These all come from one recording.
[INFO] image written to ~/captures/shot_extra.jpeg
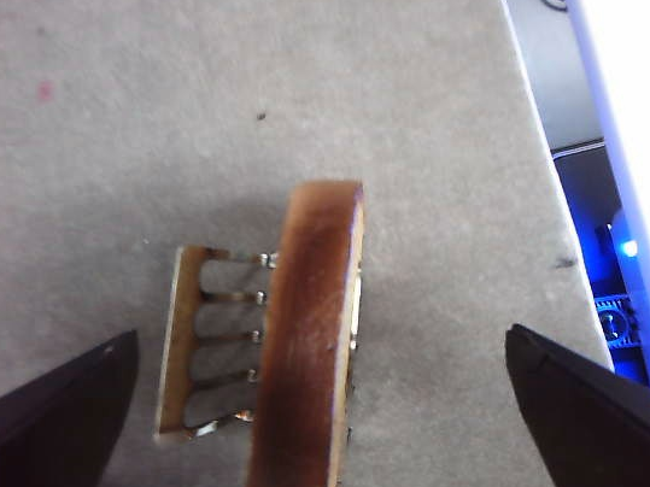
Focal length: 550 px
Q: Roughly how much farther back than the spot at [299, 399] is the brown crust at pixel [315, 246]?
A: 2.4 cm
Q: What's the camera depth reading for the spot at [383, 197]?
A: 26.3 cm
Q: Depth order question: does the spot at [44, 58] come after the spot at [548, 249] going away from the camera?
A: yes
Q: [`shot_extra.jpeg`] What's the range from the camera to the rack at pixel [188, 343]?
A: 22.9 cm
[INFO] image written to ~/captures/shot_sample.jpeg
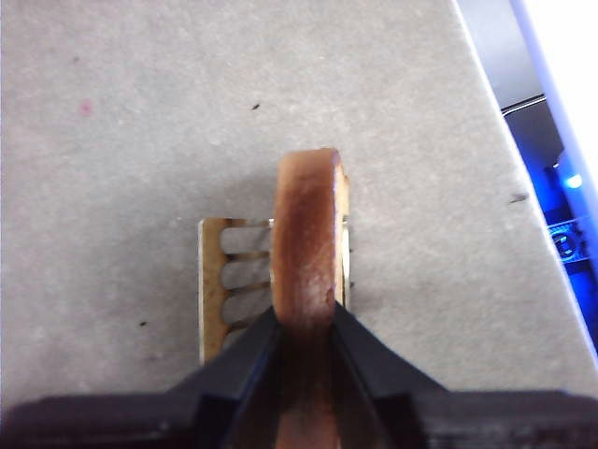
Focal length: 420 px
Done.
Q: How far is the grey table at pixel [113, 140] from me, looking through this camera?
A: 29.9 cm
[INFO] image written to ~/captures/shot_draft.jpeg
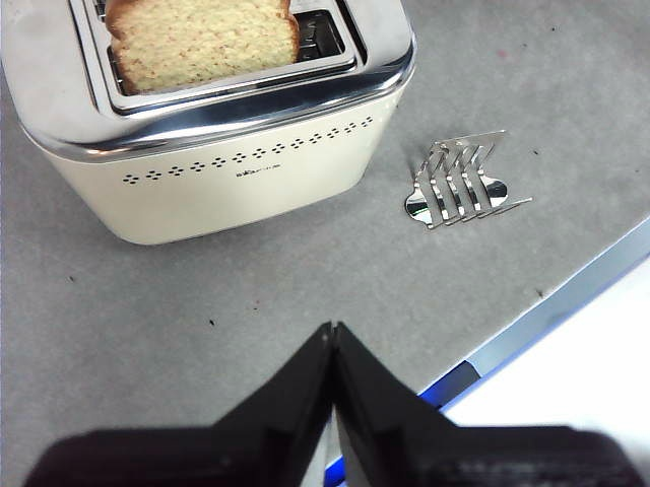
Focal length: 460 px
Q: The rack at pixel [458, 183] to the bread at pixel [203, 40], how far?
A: 30.2 cm
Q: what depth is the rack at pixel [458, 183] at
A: 48.7 cm
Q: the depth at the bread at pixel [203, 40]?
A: 27.7 cm
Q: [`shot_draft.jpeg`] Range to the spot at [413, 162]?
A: 48.7 cm
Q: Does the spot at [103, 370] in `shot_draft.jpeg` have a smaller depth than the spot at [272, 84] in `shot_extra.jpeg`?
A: no
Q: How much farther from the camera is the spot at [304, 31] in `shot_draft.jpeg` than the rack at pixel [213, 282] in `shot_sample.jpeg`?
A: 9.4 cm
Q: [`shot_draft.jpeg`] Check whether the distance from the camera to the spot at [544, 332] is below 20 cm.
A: no
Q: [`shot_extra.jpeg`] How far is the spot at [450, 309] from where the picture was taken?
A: 25.2 cm
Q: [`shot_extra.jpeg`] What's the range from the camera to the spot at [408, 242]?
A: 25.9 cm
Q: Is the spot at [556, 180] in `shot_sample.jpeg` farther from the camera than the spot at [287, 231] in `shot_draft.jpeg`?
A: no
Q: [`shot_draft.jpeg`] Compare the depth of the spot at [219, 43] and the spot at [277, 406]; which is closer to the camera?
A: the spot at [277, 406]
